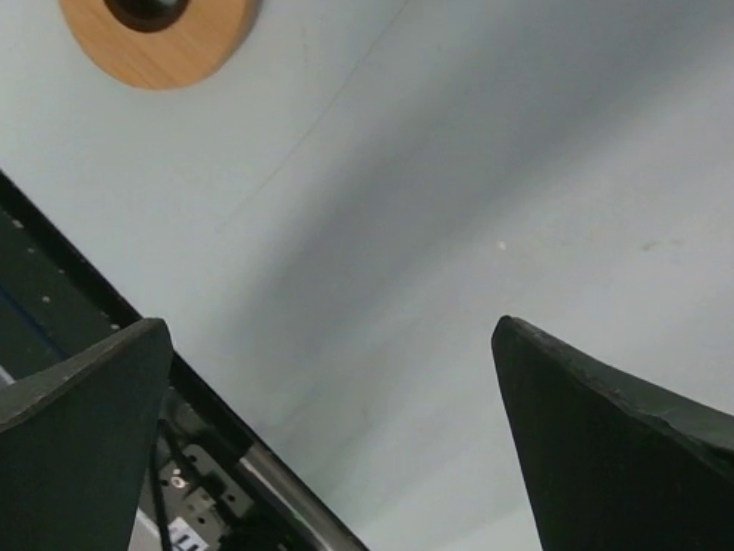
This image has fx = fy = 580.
So how far away from us is the spot at 563,8 in this picture? No need to be exact. -> That's 11 inches.
So how far away from us is the spot at 2,369 in this picture? No need to be exact. -> That's 18 inches.
So how far away from us is the spot at 298,110 in this picture? No need to be exact. -> That's 13 inches.
So how far away from us is the spot at 355,532 in this picture? No need to be exact. -> That's 16 inches.
So how far away from us is the spot at 321,413 in this picture? No need to be exact. -> That's 15 inches.
So how far away from us is the spot at 336,376 in this picture? No need to be exact. -> That's 15 inches.
